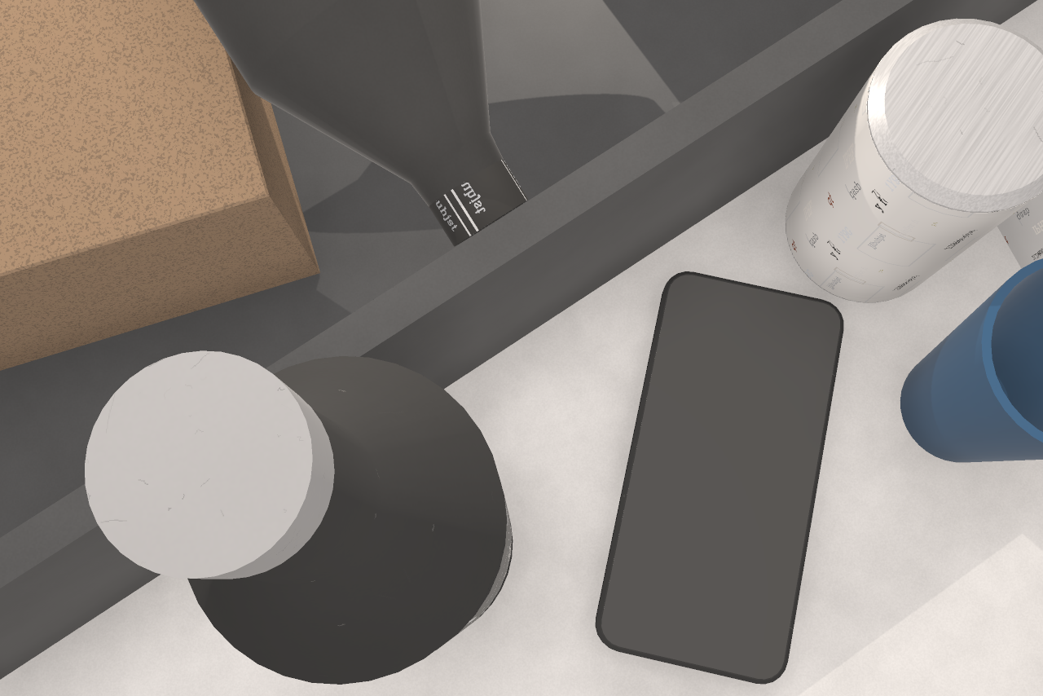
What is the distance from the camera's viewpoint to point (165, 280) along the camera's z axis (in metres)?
0.41

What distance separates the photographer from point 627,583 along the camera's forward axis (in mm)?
428

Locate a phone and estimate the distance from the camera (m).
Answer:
(722, 478), 0.436 m

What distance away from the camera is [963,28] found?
1.156ft

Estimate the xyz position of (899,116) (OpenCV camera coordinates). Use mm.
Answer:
(119, -73, 346)

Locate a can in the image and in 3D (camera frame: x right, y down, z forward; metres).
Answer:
(921,160), at (0.125, -0.058, 0.343)

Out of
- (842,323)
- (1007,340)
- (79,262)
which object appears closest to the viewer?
(79,262)

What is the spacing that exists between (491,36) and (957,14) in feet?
0.62

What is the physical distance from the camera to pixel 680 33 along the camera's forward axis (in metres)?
0.48

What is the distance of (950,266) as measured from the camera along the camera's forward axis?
463mm

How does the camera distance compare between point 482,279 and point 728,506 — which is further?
point 728,506

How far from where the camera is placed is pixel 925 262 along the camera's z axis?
1.307 ft

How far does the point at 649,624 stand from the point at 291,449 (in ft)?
1.00

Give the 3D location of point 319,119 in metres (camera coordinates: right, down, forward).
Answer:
(-0.065, -0.074, 0.355)

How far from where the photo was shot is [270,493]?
0.14m

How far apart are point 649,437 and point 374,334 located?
0.15 metres

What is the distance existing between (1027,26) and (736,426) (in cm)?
22.5

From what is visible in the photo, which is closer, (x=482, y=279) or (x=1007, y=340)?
(x=482, y=279)

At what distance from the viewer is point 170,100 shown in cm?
37.4
